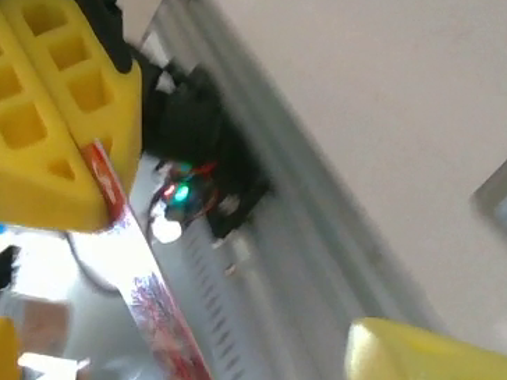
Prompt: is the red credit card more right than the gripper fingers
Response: Nope

